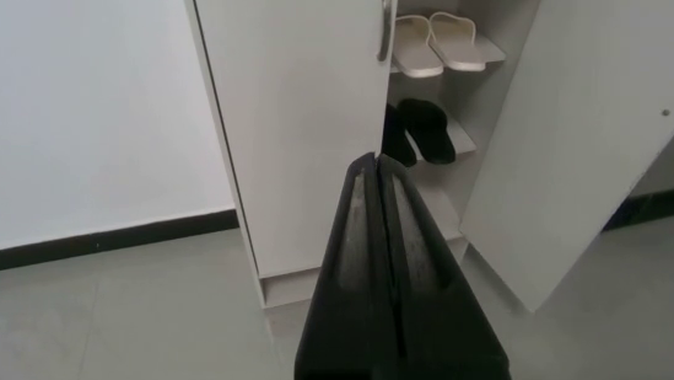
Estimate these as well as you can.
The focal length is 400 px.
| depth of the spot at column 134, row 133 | 94.3 centimetres |
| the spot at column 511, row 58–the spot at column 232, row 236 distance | 88.3 centimetres |
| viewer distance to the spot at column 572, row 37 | 62.1 centimetres |
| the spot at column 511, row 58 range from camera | 76.4 centimetres |
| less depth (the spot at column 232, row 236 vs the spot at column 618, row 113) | the spot at column 618, row 113 |
